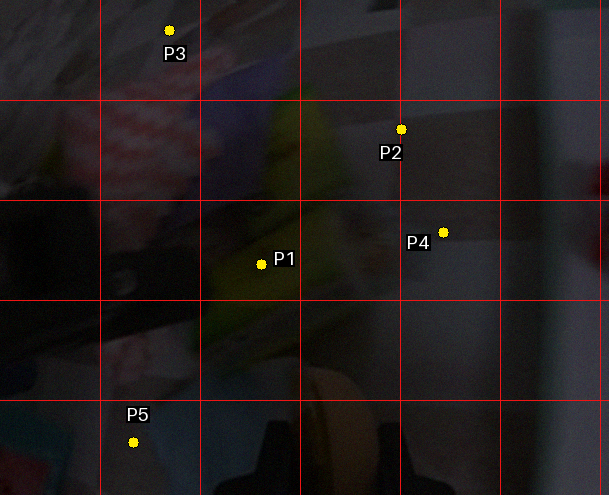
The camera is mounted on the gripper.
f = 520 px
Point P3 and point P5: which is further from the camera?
point P3

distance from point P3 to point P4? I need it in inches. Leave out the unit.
11.1

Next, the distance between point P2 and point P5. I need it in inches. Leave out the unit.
7.4

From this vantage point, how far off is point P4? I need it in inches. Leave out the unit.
7.5

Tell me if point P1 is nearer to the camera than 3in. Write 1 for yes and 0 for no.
0

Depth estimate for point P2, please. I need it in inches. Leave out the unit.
8.7

